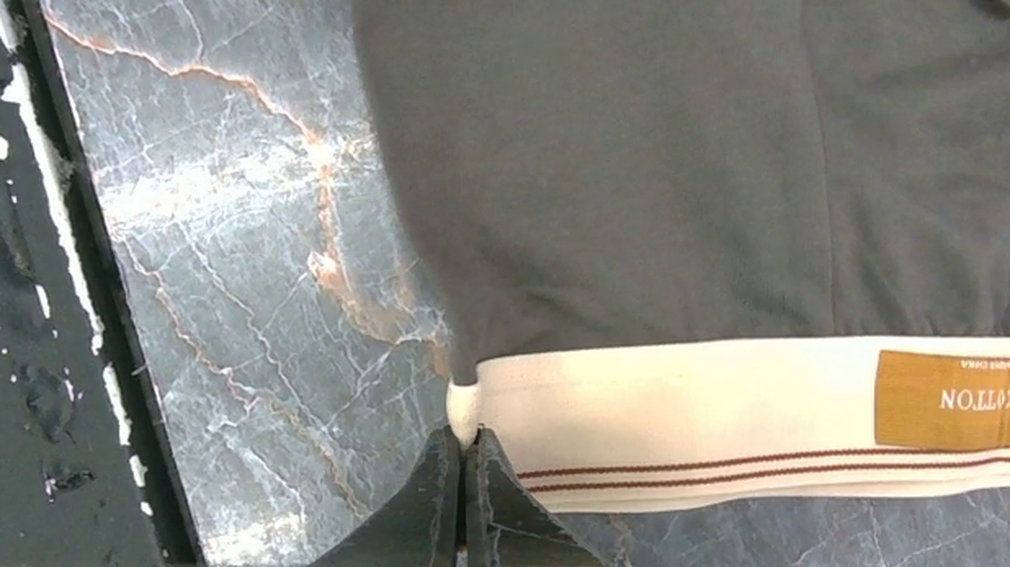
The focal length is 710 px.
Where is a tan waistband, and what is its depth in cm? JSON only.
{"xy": [661, 427], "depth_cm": 16.5}
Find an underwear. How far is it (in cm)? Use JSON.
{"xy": [780, 190], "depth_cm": 16.5}
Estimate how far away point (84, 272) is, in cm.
15.2
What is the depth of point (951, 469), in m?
0.173
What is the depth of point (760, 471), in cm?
16.8
